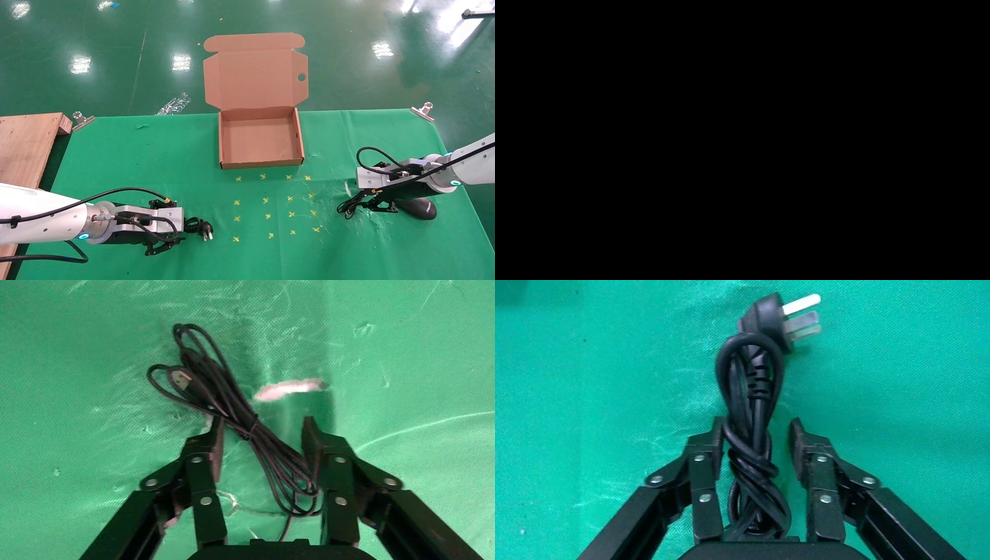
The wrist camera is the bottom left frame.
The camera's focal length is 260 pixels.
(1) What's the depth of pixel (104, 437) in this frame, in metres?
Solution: 0.147 m.
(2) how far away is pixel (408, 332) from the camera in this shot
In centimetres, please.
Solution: 16.4 cm.
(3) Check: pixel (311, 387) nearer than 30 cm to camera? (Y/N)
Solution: Y.
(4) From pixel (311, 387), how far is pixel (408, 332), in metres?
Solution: 0.071 m.
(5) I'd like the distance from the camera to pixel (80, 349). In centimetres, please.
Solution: 13.6 cm.
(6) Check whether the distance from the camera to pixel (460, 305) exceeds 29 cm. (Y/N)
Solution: N.
